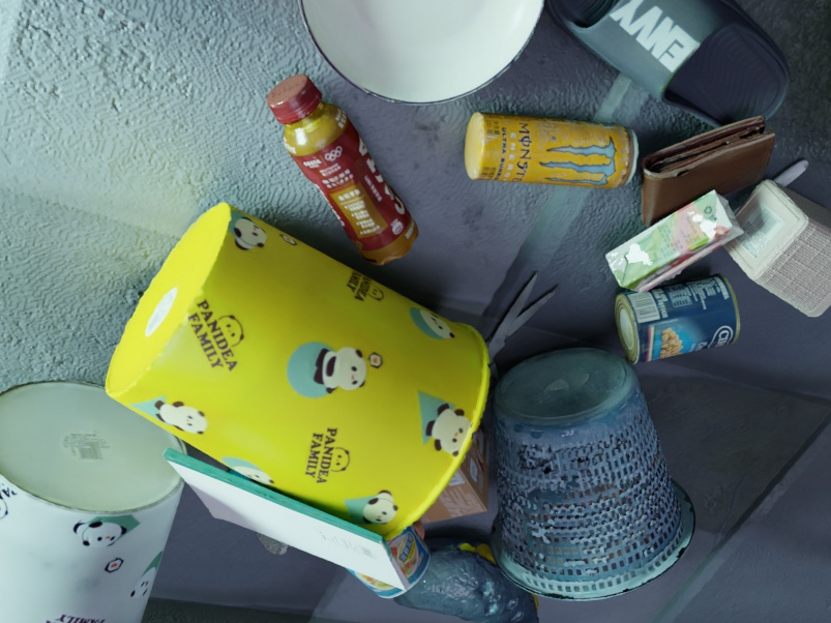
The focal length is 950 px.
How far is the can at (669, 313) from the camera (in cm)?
98.1
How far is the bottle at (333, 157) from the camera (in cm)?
80.3
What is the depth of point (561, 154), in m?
0.807
